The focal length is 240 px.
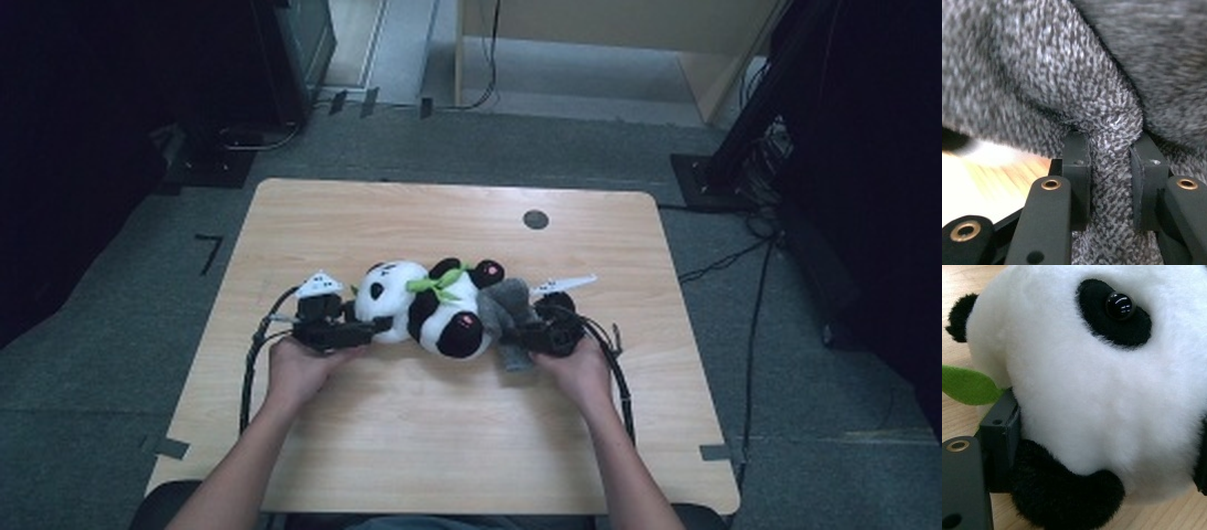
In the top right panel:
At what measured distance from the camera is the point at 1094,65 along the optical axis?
0.259 ft

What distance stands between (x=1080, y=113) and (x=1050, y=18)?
33 mm

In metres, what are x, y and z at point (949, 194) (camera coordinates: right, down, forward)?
(-0.089, 0.044, 0.174)

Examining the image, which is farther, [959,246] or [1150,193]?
[1150,193]

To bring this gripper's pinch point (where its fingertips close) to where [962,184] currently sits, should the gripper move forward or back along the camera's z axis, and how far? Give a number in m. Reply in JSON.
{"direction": "forward", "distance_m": 0.061}

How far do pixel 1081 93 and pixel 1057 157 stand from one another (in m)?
0.029

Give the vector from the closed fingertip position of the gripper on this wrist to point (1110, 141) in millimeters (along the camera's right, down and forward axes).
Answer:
(-1, -3, -26)

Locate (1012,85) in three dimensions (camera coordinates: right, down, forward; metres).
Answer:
(-0.021, -0.016, 0.083)

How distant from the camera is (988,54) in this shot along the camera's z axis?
3.04 inches

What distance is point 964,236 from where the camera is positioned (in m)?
0.057

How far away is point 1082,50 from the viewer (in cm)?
7.5

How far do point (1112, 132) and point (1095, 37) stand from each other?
0.033 meters

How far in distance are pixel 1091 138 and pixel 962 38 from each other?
5.3 centimetres

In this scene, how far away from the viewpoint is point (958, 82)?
0.249 feet

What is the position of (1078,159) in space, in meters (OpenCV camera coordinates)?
(0.001, 0.009, 0.077)

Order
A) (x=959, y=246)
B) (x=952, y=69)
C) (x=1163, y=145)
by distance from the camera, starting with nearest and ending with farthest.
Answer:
(x=959, y=246), (x=952, y=69), (x=1163, y=145)

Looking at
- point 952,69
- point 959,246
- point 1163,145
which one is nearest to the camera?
point 959,246

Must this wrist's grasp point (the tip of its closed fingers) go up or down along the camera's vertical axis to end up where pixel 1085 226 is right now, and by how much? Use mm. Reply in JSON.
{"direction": "down", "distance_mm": 24}

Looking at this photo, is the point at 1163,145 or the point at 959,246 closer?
the point at 959,246

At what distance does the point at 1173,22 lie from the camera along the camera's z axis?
0.219ft

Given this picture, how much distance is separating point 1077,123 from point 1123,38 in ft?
0.113

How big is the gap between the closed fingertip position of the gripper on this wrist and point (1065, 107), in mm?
34

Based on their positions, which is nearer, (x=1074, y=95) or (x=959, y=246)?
(x=959, y=246)

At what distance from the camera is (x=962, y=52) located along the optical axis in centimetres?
7.3

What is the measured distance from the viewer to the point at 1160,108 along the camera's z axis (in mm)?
90

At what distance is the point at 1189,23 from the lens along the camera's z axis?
6.6 cm
